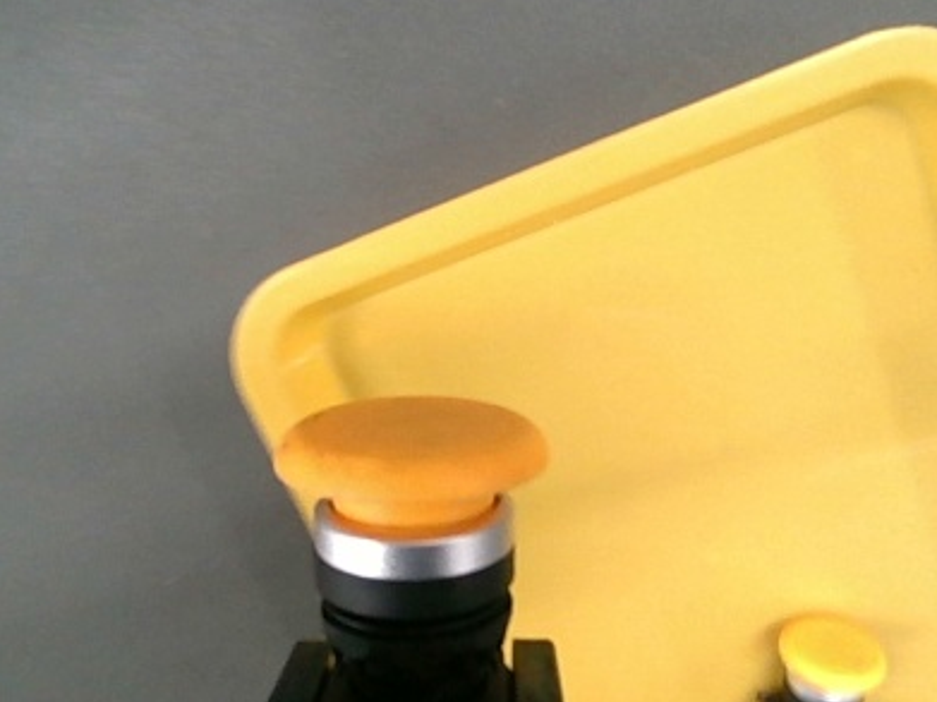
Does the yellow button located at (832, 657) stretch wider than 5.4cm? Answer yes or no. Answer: no
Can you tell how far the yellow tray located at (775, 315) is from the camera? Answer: 32.9cm or so.
